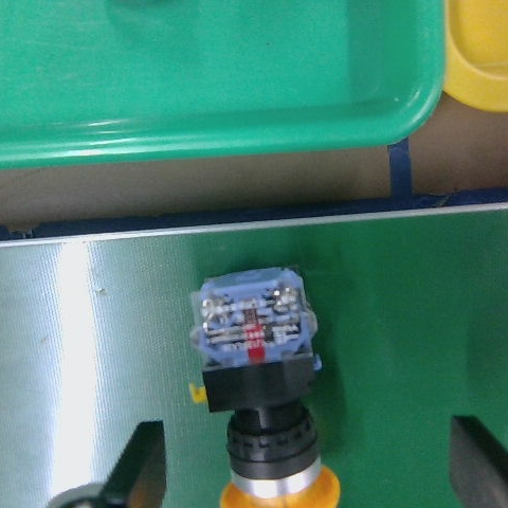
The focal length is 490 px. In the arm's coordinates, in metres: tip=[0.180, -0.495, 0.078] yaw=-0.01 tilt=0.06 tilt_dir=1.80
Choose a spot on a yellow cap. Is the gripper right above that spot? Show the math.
Yellow cap: at (315, 492)
Spot straight below the gripper: (303, 431)
Gap right in the picture ~ 0.002 m
Gap up in the picture ~ -0.012 m
Picture right, in the arm's axes = (cos(yaw), sin(yaw)) = (cos(-0.01), sin(-0.01)) = (1.000, -0.010)
Picture up, in the arm's axes = (-sin(yaw), cos(yaw)) = (0.010, 1.000)
Move = gap right * picture right + gap up * picture up = 0.002 * (1.000, -0.010) + (-0.012) * (0.010, 1.000) = (0.002, -0.012) m
New position = tip + move = (0.180, -0.495) + (0.002, -0.012) = (0.182, -0.507) m
Distance to move = sqrt(0.002**2 + (-0.012)**2) = 0.012 m
Lined up (within 0.02 m)? 0.012 < 0.02, so yes
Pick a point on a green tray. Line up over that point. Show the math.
Green tray: at (38, 84)
Spot straight below the gripper: (303, 431)
Gap right in the picture ~ -0.115 m
Gap up in the picture ~ 0.135 m
Picture right, in the arm's axes = (cos(yaw), sin(yaw)) = (cos(-0.01), sin(-0.01)) = (1.000, -0.010)
Picture up, in the arm's axes = (-sin(yaw), cos(yaw)) = (0.010, 1.000)
Move = gap right * picture right + gap up * picture up = -0.115 * (1.000, -0.010) + 0.135 * (0.010, 1.000) = (-0.114, 0.136) m
New position = tip + move = (0.180, -0.495) + (-0.114, 0.136) = (0.066, -0.359) m
Distance to move = sqrt((-0.114)**2 + 0.136**2) = 0.177 m
Lined up to begin with (within 0.02 m)? 0.177 >= 0.02, so no
